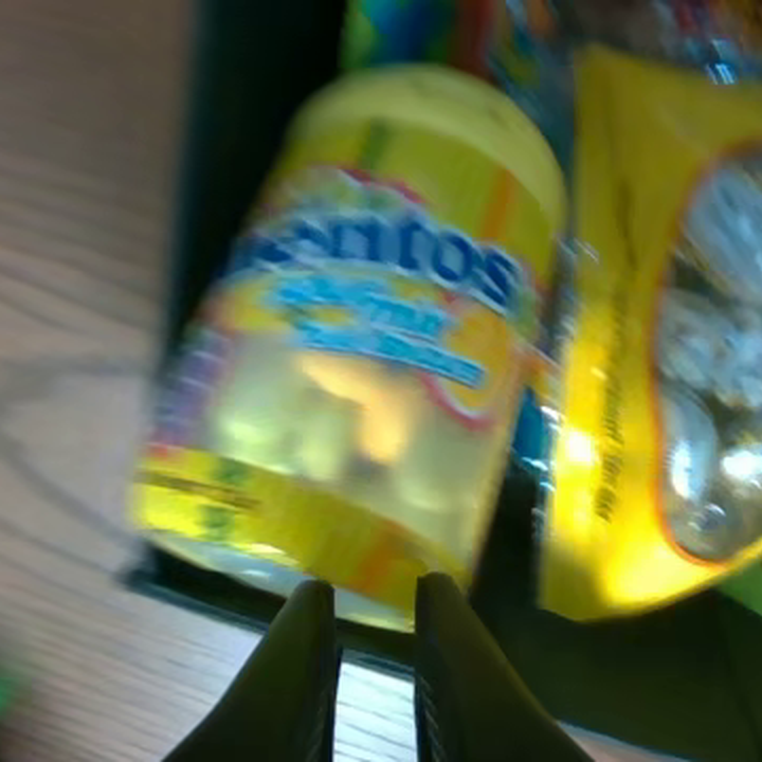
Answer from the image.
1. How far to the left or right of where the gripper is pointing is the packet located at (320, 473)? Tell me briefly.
0.006 m to the left, approximately.
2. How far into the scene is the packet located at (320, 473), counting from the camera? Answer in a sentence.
Its depth is about 0.098 m.
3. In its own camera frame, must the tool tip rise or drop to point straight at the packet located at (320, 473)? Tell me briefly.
In the picture, up.
